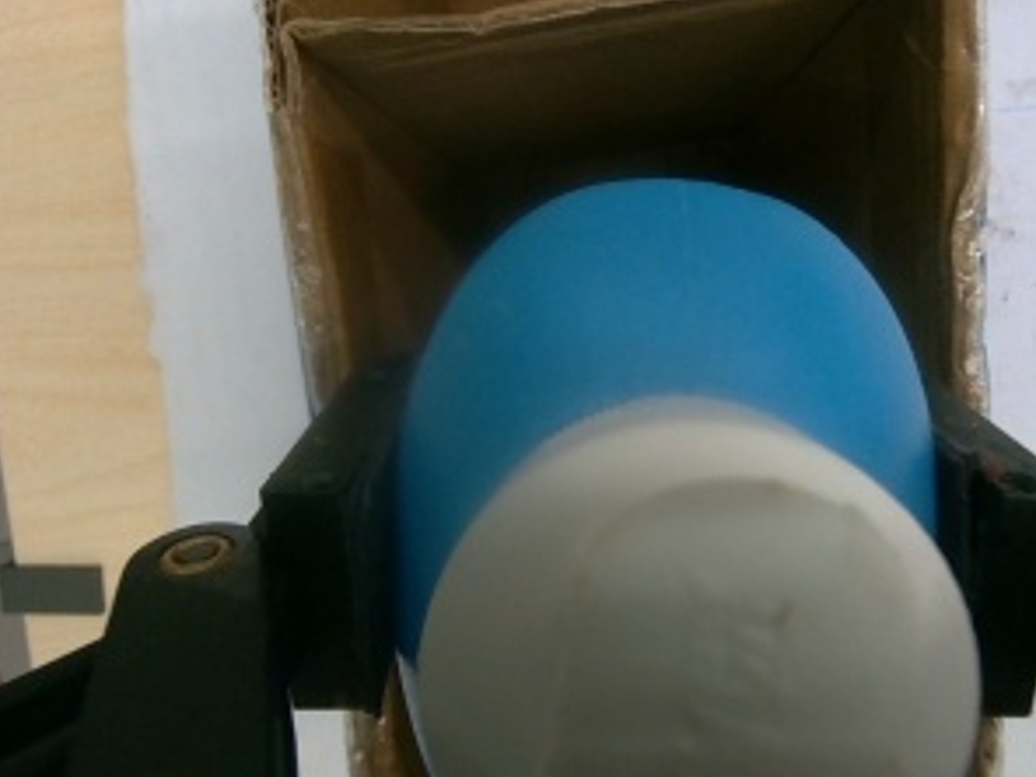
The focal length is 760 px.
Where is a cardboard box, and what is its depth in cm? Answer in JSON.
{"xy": [509, 68], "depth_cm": 12.8}
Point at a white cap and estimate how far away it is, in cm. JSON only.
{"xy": [698, 617], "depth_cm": 5.6}
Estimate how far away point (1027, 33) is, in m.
0.257
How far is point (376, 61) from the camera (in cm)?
11.6
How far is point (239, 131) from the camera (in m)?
0.271
